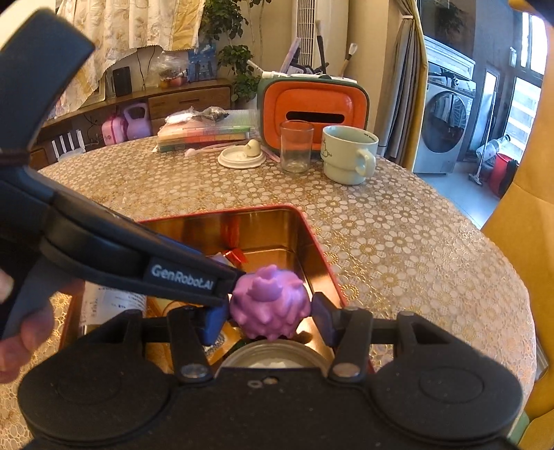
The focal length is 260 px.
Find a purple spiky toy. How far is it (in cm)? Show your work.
Pixel: (270, 305)
Edge pixels: (231, 317), (307, 292)
Size in pixels = sqrt((307 - 231)^2 + (317 - 292)^2) = 80 px
Actual size: about 4.2 cm
Distance = focal length * actual size / size in pixels = 260 * 4.2 / 80 = 13.7 cm
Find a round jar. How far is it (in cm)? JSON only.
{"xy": [274, 360], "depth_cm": 15.1}
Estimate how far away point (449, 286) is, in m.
0.231
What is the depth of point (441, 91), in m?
1.236
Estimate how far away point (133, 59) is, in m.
1.291
